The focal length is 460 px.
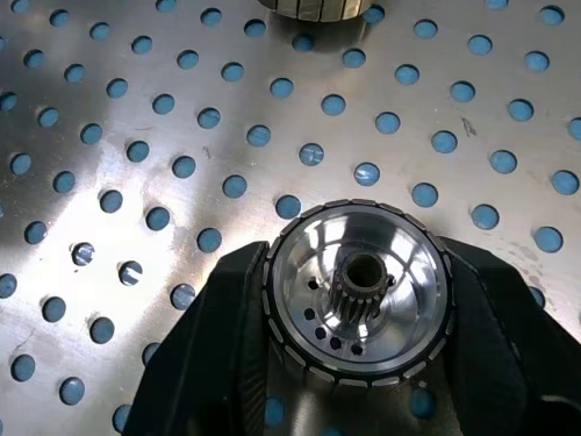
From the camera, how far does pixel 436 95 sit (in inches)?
5.13

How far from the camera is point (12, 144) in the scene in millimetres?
137

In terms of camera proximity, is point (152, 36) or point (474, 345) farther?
point (152, 36)

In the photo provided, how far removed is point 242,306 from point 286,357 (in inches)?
0.97

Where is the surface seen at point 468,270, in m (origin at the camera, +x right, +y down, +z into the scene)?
(0.032, 0.009, 0.082)

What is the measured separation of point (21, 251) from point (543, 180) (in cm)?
14.0

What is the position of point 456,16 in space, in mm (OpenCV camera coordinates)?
(50, -61, 138)

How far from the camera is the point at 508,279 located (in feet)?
0.25

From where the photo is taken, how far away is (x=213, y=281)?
81 mm

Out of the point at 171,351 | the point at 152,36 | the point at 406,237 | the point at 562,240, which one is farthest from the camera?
the point at 152,36

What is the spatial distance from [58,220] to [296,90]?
0.250 ft

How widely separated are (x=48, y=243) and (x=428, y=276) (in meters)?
0.10

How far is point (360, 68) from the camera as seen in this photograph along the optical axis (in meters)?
0.14

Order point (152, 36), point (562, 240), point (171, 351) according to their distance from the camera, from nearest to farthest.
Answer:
point (171, 351) → point (562, 240) → point (152, 36)

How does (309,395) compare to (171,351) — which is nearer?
(171,351)

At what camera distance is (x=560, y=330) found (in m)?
0.07

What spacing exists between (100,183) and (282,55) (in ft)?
0.21

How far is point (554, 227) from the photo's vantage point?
0.382 feet

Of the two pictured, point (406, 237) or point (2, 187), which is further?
point (2, 187)

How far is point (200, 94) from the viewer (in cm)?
13.6

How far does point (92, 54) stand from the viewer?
0.14 meters

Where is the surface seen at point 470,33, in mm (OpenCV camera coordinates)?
(54, -55, 136)
